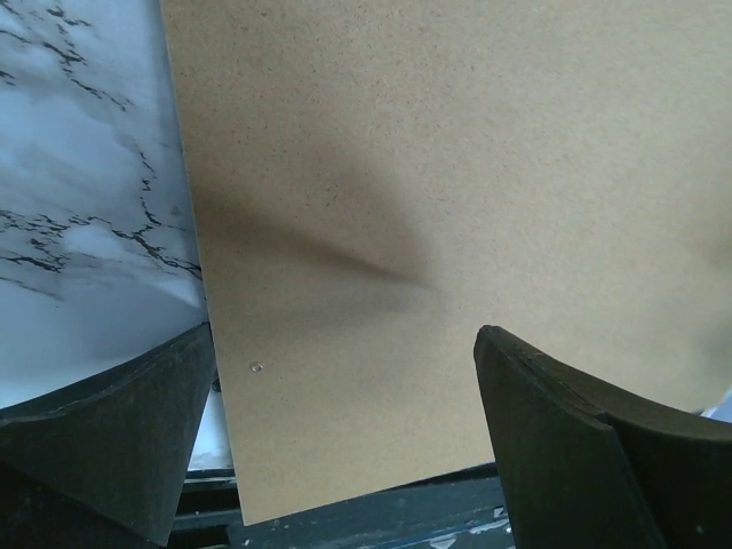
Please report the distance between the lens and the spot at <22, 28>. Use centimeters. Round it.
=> 9
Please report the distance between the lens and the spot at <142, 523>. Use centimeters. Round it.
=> 10
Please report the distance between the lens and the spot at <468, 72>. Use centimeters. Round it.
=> 13
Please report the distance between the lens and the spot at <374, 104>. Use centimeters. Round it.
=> 13
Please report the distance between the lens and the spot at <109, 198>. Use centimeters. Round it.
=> 11
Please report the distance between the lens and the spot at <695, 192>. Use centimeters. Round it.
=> 20
